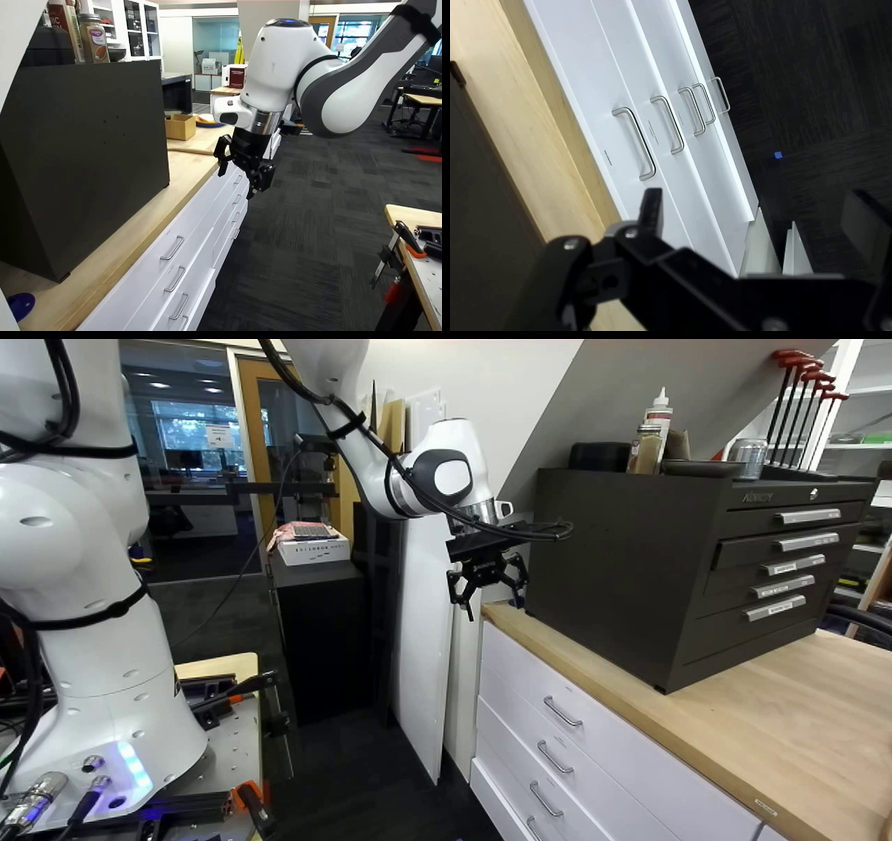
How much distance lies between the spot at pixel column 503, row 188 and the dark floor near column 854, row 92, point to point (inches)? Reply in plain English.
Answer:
Just about 40.9 in.
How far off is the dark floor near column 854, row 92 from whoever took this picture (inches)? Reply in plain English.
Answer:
The camera is 41.0 in from the dark floor near column 854, row 92.
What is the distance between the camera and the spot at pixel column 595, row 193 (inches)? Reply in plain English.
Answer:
Estimated at 15.8 in.
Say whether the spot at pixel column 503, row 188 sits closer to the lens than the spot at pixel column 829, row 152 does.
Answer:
Yes.
